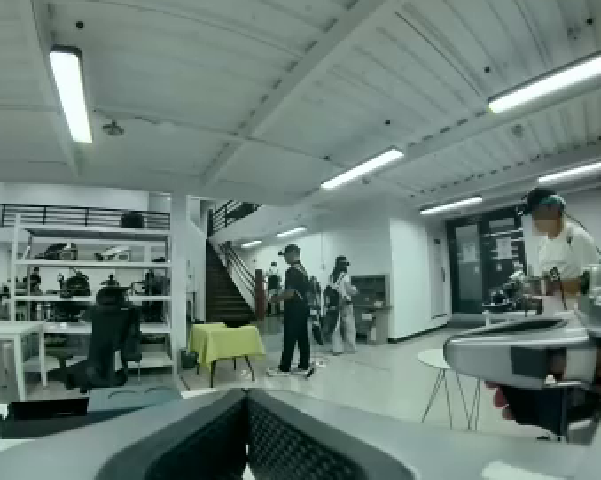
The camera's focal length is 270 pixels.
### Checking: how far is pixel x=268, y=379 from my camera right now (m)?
2.92

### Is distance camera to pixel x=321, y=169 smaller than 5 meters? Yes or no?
yes

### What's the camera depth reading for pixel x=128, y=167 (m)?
3.31

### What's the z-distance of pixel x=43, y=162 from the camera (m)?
2.60

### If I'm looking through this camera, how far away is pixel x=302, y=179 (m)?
4.49

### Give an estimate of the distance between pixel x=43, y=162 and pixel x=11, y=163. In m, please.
0.50

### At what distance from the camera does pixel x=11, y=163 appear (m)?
2.34

